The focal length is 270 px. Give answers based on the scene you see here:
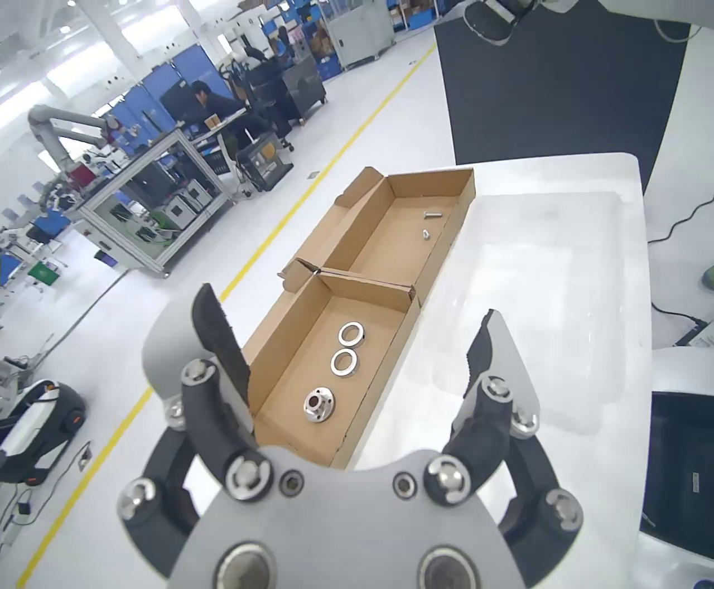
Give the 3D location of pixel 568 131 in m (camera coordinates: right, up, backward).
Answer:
(0.815, 0.620, -0.925)

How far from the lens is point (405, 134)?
8.175 feet

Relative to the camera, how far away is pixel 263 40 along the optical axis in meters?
3.54

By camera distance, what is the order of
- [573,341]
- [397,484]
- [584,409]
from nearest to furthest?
1. [397,484]
2. [584,409]
3. [573,341]

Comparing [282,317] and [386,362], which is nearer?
[386,362]

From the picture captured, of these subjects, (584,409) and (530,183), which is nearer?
(584,409)

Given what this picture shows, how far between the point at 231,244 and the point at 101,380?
5.153ft

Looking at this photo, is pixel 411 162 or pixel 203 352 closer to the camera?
pixel 203 352

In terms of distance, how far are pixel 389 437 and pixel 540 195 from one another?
0.53 m

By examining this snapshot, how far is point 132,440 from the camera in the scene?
1.53 metres

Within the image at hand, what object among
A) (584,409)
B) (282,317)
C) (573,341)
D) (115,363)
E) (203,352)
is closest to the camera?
(203,352)

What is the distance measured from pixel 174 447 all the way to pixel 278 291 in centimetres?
179.2

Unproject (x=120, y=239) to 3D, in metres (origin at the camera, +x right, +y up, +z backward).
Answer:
(-2.150, 0.554, -2.409)

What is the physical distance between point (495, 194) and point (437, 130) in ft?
7.17

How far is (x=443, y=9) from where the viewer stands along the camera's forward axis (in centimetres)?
470.0

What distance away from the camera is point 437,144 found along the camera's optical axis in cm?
215.6

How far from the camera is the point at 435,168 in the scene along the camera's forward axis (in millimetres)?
1964

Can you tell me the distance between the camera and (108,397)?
1.89m

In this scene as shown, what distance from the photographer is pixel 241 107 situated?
296.6cm

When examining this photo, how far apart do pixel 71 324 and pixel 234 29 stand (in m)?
4.31

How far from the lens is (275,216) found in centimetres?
251.7

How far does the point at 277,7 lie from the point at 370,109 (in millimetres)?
2404

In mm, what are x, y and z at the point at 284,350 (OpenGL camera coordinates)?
(-126, -103, -523)
